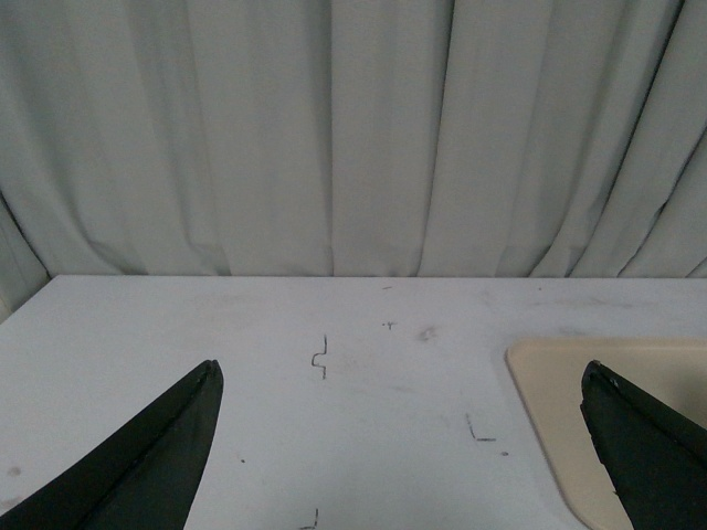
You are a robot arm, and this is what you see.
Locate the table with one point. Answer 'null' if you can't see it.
(x=365, y=420)

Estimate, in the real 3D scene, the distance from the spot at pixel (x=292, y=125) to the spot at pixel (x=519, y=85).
approx 24.6 cm

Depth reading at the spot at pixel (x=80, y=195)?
Roughly 54.6 cm from the viewpoint.

